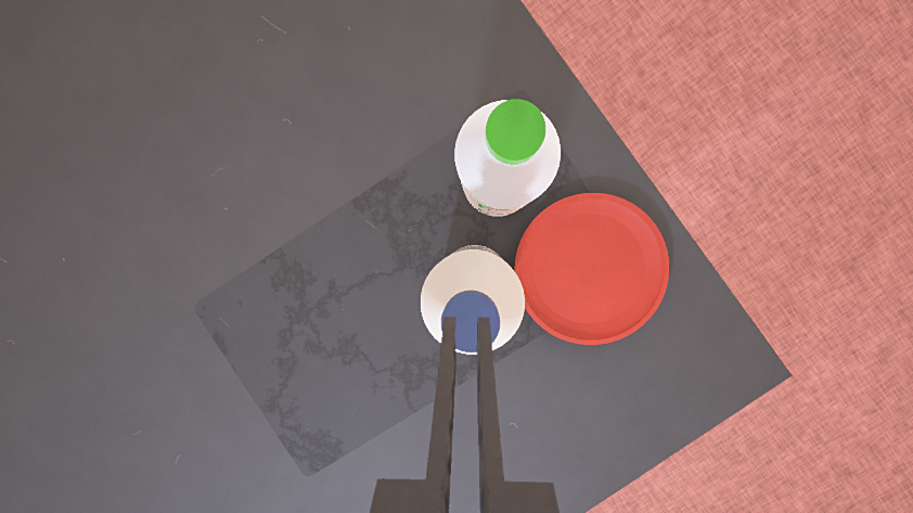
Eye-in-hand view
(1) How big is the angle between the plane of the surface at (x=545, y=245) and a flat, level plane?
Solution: around 1°
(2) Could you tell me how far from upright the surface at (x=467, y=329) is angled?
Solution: around 90°
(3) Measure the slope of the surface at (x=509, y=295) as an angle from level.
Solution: around 63°
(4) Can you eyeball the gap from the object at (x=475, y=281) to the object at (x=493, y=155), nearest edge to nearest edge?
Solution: around 3.1 centimetres
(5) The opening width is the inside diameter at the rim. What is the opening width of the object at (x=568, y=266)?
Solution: around 13.7 centimetres
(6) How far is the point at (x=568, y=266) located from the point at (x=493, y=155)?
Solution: around 21.7 centimetres
